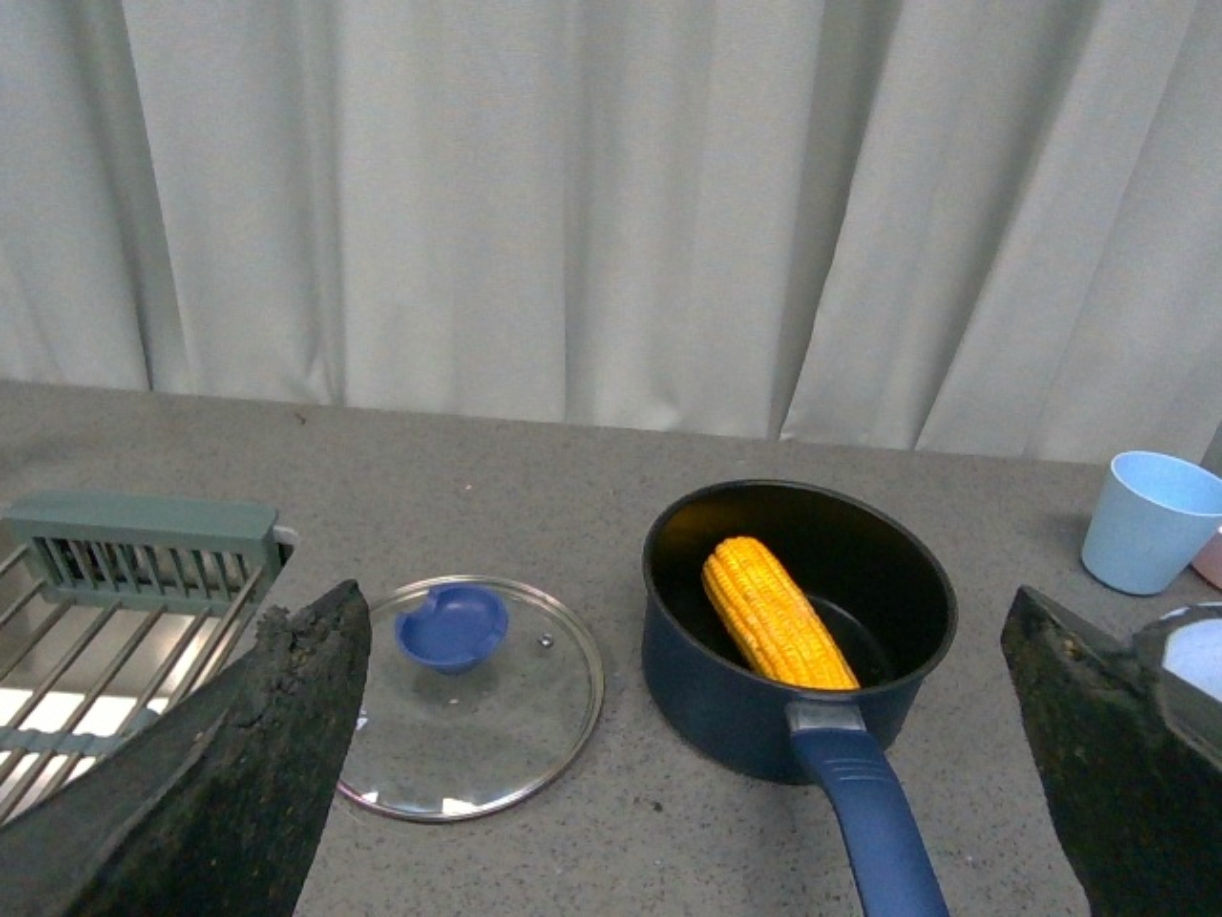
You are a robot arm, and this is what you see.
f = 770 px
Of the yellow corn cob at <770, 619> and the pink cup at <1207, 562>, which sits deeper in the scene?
The farther one is the pink cup.
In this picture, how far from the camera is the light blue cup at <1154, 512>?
510 millimeters.
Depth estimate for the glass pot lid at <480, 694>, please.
That's 440 millimeters.
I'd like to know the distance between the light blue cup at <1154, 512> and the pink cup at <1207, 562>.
It's about 92 millimeters.
